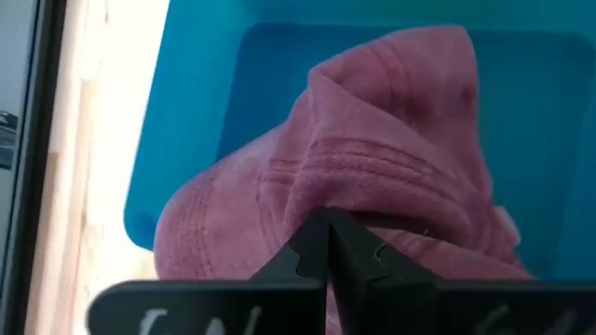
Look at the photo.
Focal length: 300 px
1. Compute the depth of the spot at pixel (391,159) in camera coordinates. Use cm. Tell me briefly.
About 11.5 cm.
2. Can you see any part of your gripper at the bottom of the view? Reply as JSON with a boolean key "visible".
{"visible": true}
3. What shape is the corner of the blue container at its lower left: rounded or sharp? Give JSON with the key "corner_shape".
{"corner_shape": "rounded"}
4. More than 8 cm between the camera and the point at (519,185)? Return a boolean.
True
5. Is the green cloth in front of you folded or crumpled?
The cloth is pink rather than green, and it's crumpled.
